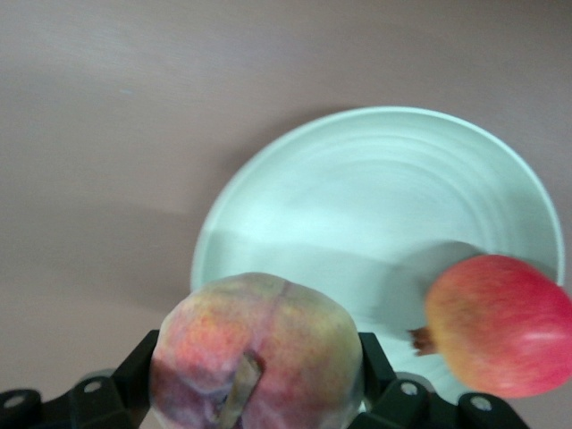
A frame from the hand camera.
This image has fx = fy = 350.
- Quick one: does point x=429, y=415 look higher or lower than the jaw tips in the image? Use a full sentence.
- Point x=429, y=415 is lower in the image.
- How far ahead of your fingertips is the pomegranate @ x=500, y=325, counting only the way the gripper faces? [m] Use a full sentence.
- The forward distance from the fingertips along the gripper's pointing direction to the pomegranate @ x=500, y=325 is 0.01 m.
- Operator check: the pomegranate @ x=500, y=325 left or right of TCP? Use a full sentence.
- With the gripper as reference, the pomegranate @ x=500, y=325 sits to the right.
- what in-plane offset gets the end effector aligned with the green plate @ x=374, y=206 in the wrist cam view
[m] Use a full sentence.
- In the plane at right angles to the fingers, the tool must move to align with the green plate @ x=374, y=206 by 0.07 m to the right and 0.06 m up.
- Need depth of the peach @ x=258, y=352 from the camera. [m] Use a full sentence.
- The peach @ x=258, y=352 appears at a camera distance of 0.11 m.
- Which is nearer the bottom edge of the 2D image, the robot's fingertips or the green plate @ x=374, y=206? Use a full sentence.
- The robot's fingertips are closer to the bottom edge than the green plate @ x=374, y=206.
